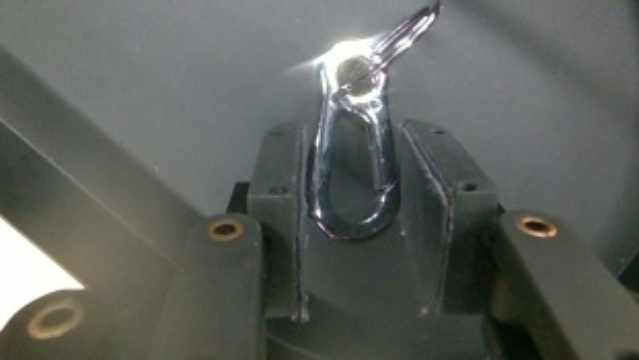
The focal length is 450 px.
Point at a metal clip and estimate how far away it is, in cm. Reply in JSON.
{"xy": [352, 66], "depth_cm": 10.3}
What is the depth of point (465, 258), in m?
0.077
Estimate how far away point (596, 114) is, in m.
0.120
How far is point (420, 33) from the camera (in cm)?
12.1
